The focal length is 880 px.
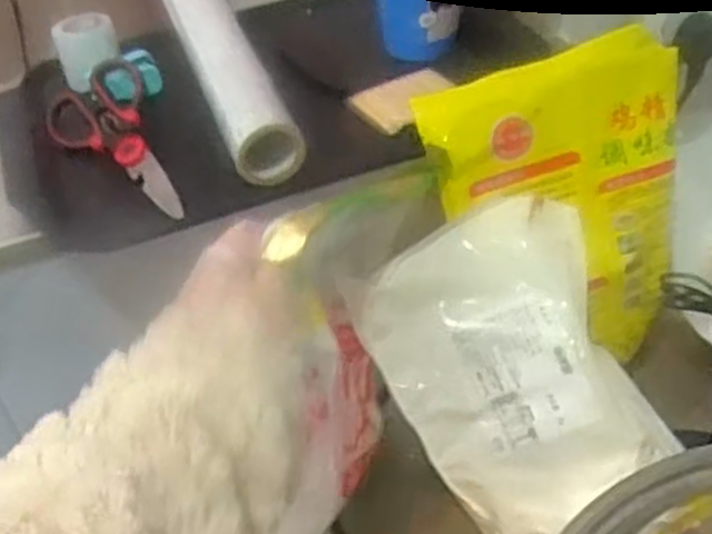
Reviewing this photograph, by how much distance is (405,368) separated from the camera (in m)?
0.622

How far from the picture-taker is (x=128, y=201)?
0.683 meters

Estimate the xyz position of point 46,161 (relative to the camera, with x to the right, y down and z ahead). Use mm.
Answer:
(-231, -79, 654)

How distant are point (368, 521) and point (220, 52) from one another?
0.391 m

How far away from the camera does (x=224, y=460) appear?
1.264 feet

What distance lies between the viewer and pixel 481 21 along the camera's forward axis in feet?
2.461

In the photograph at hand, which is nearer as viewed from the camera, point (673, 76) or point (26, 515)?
point (26, 515)

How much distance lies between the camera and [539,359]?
2.011ft

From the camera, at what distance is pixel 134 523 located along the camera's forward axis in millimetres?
329

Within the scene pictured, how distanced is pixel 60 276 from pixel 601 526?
1.401ft

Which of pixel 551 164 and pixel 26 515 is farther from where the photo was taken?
pixel 551 164

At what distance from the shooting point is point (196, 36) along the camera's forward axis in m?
0.721

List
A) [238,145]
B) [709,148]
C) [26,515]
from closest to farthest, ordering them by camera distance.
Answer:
1. [26,515]
2. [238,145]
3. [709,148]

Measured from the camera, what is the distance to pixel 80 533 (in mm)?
320

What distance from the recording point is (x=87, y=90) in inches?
29.35

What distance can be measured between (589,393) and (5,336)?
429 millimetres

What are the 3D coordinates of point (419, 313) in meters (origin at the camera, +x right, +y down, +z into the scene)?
(0.045, 0.032, 0.621)

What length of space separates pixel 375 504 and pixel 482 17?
414 mm

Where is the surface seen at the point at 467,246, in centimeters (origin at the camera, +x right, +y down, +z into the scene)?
(7.9, -1.5, 62.8)

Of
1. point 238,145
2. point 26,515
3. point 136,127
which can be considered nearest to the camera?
point 26,515

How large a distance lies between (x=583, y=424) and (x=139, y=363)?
0.328 meters

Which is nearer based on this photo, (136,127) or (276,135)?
(276,135)

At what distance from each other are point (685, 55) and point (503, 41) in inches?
5.90
